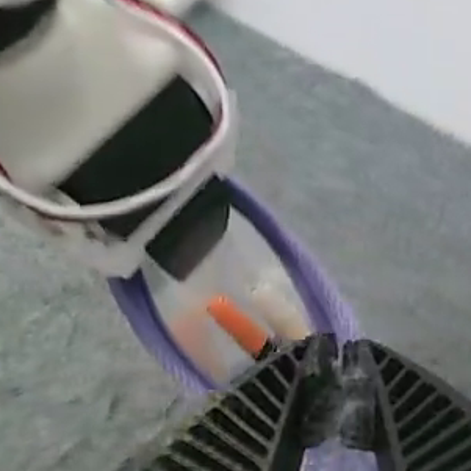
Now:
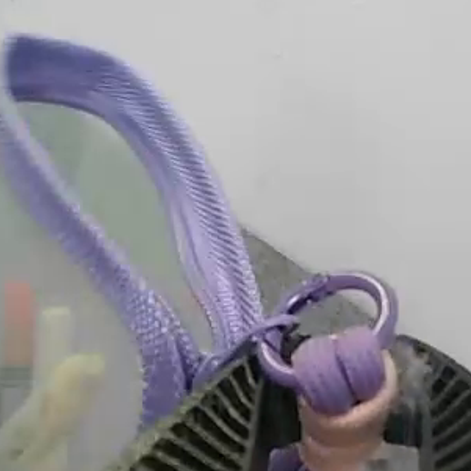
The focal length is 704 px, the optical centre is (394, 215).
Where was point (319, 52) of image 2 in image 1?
out of view
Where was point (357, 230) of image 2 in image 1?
out of view
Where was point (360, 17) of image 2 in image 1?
out of view
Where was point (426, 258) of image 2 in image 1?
out of view
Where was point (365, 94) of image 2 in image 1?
out of view
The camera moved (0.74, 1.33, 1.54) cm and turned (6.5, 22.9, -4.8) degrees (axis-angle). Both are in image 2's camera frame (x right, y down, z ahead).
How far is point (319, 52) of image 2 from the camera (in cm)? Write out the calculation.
Match in image 1: out of view, so can't triangulate
Estimated depth ≈ 47.1 cm
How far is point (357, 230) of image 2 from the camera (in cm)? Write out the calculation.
Match in image 1: out of view, so can't triangulate
Estimated depth ≈ 51.1 cm
